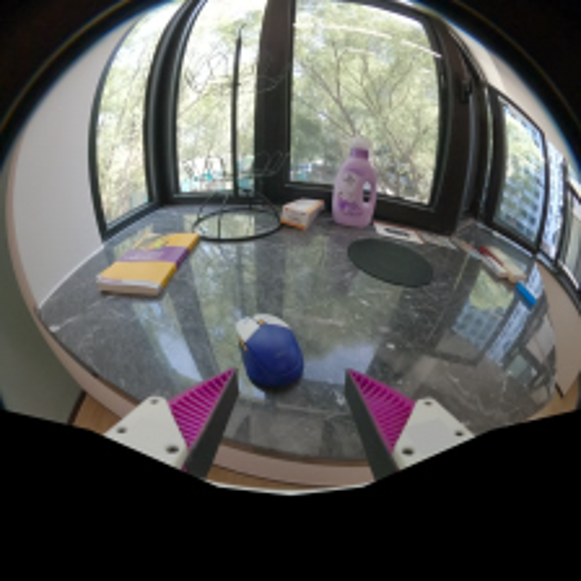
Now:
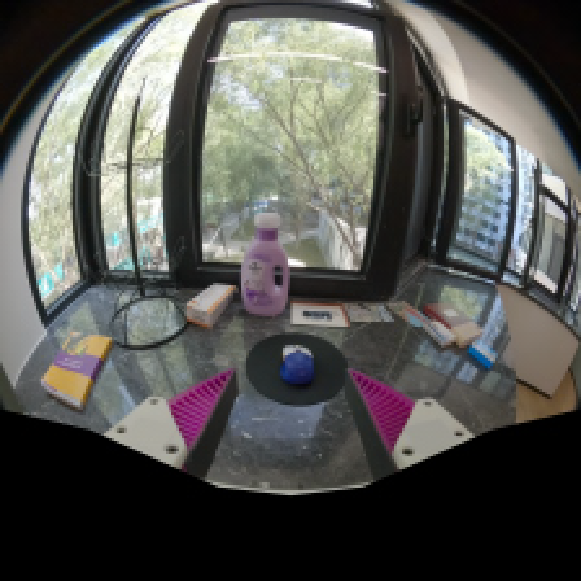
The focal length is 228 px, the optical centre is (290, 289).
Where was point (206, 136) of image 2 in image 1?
[296, 77]
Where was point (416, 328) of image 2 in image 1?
[475, 259]
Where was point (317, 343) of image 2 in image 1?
[404, 249]
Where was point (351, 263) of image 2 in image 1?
[420, 199]
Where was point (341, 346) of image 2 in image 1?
[422, 254]
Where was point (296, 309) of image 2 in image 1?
[379, 226]
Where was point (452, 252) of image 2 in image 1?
[497, 220]
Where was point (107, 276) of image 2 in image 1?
[179, 198]
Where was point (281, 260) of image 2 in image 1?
[372, 177]
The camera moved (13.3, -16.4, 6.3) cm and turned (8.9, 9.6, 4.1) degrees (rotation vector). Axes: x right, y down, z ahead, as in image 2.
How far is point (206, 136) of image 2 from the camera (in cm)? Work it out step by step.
Match in image 1: (296, 77)
Lens distortion: too large to triangulate
Depth ≈ 53.1 cm
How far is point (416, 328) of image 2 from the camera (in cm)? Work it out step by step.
Match in image 1: (475, 259)
Lens distortion: too large to triangulate
Depth ≈ 61.3 cm
